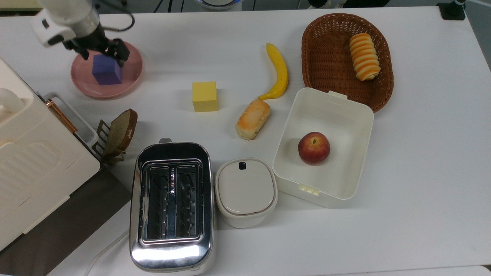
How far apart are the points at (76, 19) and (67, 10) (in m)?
0.029
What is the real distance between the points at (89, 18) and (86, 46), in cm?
8.5
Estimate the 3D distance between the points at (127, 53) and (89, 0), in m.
0.172
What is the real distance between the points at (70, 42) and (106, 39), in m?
0.115
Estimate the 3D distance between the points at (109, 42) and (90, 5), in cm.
11.8
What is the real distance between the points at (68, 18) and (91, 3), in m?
0.058
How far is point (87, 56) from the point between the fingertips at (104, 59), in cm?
4.3
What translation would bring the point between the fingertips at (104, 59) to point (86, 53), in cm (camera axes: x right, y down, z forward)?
-4.1, -1.3, -0.9
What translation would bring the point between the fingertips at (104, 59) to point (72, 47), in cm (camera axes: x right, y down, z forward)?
-5.6, -1.9, -5.0
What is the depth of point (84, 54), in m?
0.857
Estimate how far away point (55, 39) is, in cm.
67.7
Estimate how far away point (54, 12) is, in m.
0.627
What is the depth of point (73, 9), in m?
0.632
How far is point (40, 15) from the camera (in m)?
0.671
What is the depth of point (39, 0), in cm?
59.6
